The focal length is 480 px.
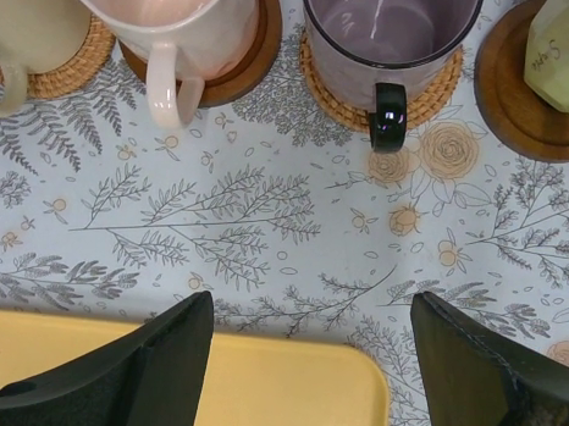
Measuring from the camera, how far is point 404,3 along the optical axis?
308 mm

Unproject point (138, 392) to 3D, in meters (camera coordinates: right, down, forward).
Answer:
(-0.027, 0.034, 0.089)

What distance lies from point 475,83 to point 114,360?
295 millimetres

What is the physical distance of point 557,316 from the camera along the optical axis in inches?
11.81

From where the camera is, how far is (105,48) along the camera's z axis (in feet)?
1.097

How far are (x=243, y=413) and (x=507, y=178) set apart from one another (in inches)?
9.22

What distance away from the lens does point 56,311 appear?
0.329 meters

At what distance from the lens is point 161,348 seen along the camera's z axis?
102 mm

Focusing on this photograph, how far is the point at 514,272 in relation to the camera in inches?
12.00

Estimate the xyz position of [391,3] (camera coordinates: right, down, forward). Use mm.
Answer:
(69, -134, 311)

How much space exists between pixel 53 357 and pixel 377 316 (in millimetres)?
219

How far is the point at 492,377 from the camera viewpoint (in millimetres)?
80

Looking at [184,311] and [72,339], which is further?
[72,339]

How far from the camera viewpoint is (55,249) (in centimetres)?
33.3

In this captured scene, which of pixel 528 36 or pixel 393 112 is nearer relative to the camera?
pixel 393 112

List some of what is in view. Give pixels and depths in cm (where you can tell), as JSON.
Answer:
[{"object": "dark brown disc", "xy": [512, 105], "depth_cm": 30.4}, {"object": "woven tan coaster", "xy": [447, 75]}, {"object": "grey-purple cup", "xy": [390, 1], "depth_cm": 31.0}]

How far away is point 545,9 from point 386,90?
0.105 metres

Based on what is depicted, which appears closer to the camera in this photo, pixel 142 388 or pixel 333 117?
pixel 142 388
